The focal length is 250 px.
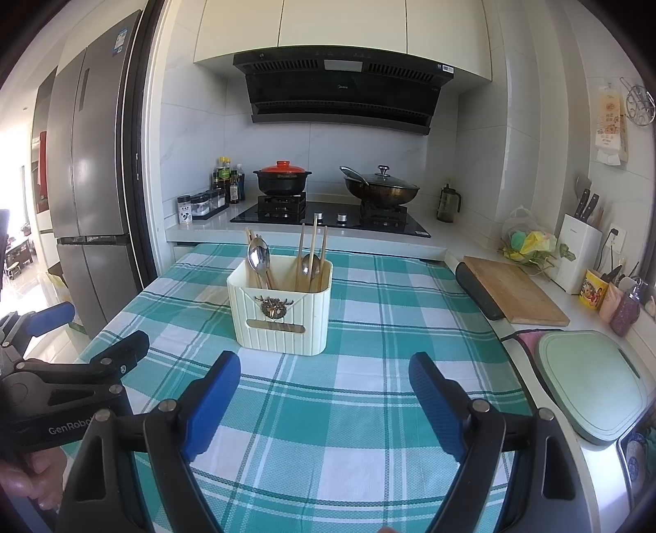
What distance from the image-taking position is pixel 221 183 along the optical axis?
111.7 cm

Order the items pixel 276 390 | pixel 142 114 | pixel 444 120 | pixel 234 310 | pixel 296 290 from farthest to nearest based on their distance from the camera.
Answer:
pixel 444 120, pixel 142 114, pixel 296 290, pixel 234 310, pixel 276 390

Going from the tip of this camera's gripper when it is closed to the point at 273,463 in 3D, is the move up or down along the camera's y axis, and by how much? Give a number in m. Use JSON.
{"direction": "down", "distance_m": 0.179}

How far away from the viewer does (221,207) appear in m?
1.059

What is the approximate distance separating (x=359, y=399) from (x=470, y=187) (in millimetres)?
1075

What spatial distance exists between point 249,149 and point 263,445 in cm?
133.9

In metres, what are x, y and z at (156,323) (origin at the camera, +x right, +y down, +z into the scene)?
(-0.351, 0.084, 0.443)

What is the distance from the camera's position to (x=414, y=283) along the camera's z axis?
661 mm

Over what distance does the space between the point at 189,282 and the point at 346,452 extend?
549 mm

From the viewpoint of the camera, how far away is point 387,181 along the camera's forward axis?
2.966 ft

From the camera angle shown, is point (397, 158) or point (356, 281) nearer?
point (356, 281)

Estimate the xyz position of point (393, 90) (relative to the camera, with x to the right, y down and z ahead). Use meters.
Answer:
(0.312, -0.859, 0.846)

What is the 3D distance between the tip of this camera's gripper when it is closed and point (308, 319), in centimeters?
24.7

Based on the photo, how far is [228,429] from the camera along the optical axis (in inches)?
10.89

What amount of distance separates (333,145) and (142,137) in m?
0.904

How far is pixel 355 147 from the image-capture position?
1147mm

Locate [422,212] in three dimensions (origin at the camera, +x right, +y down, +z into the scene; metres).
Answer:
(0.535, -0.382, 1.254)

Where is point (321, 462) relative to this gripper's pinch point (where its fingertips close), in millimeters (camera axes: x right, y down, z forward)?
(-3, 179, 120)

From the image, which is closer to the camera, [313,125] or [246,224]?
[246,224]

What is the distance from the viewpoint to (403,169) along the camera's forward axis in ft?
3.850

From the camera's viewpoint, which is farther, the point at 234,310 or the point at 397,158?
the point at 397,158

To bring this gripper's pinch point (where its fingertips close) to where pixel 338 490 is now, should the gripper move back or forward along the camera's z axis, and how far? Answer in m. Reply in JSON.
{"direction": "forward", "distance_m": 0.087}

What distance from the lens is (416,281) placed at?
67.2 cm

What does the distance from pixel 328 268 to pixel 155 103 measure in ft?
2.760

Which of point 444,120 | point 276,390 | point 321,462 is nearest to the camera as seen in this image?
point 321,462

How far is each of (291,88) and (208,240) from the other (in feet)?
2.552

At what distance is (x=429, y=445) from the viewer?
0.264 meters
